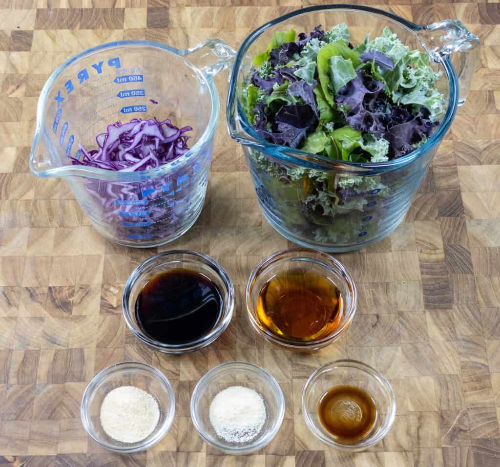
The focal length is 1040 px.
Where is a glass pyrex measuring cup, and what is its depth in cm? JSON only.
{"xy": [347, 183], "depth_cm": 67.4}
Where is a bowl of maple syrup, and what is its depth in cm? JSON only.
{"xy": [301, 299], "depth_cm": 75.3}
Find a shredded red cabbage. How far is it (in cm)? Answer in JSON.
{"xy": [142, 196], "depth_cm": 71.4}
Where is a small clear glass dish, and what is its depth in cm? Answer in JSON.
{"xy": [170, 265], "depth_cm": 76.0}
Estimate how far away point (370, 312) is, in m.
0.745
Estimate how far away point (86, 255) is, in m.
0.764
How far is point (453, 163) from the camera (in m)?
0.792
